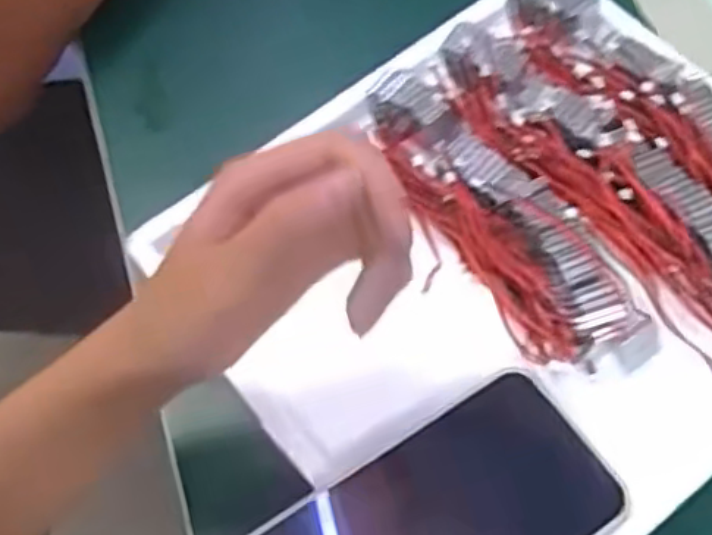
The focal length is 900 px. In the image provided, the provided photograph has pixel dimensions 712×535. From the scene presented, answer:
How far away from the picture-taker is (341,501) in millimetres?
354

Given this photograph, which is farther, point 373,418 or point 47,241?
point 47,241

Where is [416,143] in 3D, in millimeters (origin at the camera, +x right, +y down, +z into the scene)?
(29, -59, 436)

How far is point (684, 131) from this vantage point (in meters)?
0.41

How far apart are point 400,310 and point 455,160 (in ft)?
0.24

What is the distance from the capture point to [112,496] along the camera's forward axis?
0.71 meters

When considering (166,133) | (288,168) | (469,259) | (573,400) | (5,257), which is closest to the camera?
(288,168)

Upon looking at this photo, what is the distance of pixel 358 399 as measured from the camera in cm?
39.4

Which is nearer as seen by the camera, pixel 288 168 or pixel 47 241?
pixel 288 168

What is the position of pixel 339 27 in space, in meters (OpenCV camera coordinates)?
(-0.008, -0.138, 0.533)

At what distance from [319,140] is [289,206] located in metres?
0.02

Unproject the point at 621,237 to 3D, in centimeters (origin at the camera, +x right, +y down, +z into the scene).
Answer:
(11.9, -1.4, 39.8)

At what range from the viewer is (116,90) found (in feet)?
1.64

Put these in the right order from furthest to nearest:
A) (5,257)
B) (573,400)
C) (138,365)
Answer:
1. (5,257)
2. (573,400)
3. (138,365)

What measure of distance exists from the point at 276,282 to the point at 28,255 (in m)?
0.45

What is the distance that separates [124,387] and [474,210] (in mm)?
172

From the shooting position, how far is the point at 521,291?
39.5cm

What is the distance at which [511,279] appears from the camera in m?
0.40

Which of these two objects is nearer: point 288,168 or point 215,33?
point 288,168

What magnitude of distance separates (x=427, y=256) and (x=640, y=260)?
9.6 cm

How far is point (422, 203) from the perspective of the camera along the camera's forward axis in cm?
41.7

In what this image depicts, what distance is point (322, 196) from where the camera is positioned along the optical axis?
0.29 meters

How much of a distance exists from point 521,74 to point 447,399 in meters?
0.17
